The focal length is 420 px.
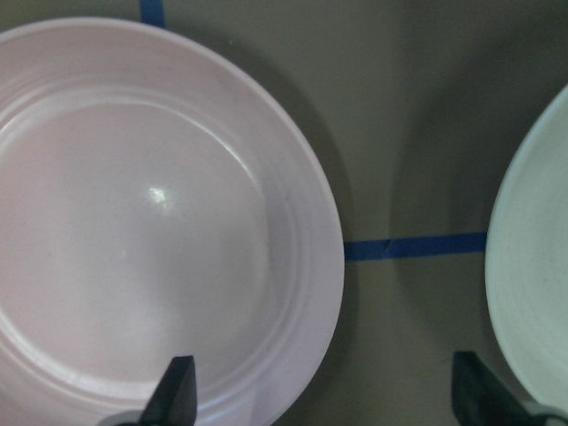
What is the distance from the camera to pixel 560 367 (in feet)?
0.676

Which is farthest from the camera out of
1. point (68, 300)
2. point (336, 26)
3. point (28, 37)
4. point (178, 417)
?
point (68, 300)

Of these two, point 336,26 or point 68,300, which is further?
point 68,300

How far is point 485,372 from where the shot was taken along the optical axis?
5.01 inches

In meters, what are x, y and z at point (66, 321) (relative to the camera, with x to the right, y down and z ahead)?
(-0.109, 0.055, 0.214)

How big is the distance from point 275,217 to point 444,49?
107 millimetres

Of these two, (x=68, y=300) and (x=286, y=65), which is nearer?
(x=286, y=65)

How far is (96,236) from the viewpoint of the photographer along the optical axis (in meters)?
0.203

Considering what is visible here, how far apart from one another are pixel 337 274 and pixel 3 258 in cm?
16.0

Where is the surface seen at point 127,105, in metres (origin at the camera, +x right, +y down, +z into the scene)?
(-0.070, -0.049, 0.190)

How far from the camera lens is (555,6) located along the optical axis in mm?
181

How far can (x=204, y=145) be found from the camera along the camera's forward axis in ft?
0.634

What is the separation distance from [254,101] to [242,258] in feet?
0.248

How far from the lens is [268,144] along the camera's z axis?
185 mm

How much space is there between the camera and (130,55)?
176mm

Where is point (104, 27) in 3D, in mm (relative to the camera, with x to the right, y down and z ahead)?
(-71, -73, 167)

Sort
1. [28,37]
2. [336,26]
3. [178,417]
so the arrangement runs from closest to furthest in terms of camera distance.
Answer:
[178,417] < [28,37] < [336,26]

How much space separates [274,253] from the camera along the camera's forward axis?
203mm

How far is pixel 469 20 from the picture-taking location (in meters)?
0.183

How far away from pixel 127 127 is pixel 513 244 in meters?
0.184

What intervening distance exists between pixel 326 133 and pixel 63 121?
11.9 cm

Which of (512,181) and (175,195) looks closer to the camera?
(512,181)

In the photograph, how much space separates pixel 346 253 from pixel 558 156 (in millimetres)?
103
